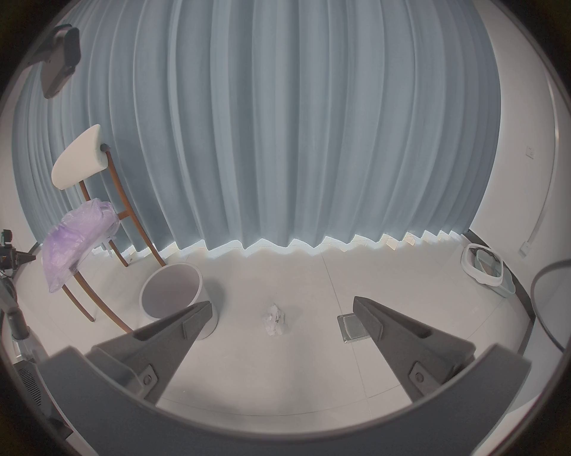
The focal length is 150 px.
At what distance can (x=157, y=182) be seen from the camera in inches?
22.35

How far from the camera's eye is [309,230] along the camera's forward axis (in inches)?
30.32

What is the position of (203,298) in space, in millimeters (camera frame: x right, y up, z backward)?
(-238, -202, -395)

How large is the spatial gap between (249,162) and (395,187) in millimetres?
690

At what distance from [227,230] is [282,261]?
354mm

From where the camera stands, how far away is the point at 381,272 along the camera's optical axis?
2.218 ft

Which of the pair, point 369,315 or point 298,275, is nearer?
point 369,315

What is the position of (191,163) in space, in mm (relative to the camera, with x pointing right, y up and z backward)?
(-386, 272, -549)

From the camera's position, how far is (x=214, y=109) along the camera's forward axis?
1.626ft

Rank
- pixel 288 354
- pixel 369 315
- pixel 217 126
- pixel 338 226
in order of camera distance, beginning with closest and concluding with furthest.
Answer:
pixel 369 315, pixel 288 354, pixel 217 126, pixel 338 226

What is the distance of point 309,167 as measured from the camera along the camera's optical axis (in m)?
0.62

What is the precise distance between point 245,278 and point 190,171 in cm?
53.6

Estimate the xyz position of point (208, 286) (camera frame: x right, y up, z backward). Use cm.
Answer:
(-35.7, -26.8, -64.7)

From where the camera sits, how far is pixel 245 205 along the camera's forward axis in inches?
27.39

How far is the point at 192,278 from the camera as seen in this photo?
483 mm

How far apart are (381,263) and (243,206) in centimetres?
76.0

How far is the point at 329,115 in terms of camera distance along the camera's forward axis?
0.46 meters

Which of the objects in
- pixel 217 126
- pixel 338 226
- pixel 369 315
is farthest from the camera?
pixel 338 226

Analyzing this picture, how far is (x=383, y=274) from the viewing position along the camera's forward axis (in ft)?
2.16

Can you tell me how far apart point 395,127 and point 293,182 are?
0.51 meters

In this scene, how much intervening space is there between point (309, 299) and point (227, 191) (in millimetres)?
609

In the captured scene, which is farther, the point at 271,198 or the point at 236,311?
the point at 271,198

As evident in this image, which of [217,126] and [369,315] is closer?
[369,315]
